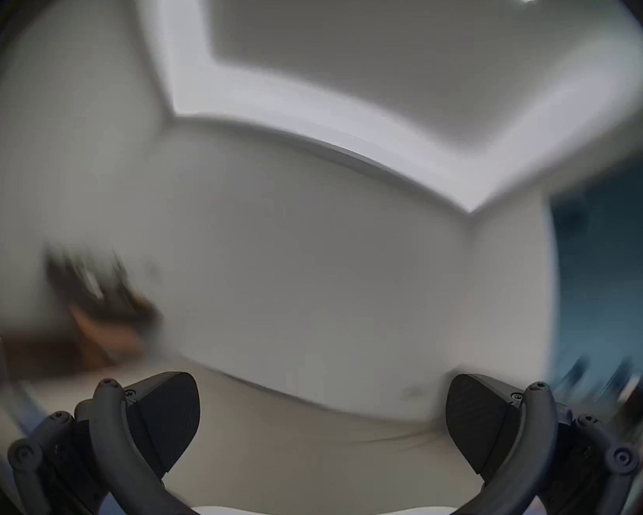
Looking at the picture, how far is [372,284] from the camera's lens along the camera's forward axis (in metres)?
1.57

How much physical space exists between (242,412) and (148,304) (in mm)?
1001

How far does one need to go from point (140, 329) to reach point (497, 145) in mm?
2757

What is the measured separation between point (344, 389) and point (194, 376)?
3.323 feet

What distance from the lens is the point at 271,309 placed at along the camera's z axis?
1487 mm

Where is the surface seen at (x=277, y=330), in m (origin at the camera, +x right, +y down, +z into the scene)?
(-0.304, 0.499, 1.448)

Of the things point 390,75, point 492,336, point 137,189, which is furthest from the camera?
point 137,189

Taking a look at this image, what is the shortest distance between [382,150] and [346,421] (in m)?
2.08

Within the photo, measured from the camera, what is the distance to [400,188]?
1813mm

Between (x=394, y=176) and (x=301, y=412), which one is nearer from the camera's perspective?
(x=301, y=412)

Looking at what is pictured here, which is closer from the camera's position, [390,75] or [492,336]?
[390,75]

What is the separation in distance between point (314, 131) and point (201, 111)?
1.20m

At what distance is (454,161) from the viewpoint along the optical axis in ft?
4.95

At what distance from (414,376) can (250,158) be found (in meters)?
2.26

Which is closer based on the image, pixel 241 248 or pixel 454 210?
pixel 241 248

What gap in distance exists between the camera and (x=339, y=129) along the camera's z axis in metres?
1.69

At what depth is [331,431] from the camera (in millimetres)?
993

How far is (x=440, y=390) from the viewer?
4.386 ft

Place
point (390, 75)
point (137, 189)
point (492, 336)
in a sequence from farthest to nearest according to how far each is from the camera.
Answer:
point (137, 189) > point (492, 336) > point (390, 75)

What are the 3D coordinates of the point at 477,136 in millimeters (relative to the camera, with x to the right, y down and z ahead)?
(1118, -893, 1195)

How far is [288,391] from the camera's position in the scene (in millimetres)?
1331

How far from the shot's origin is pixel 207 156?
1.82 m

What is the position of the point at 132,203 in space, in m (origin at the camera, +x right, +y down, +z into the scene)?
(-1.825, -0.543, 1.610)
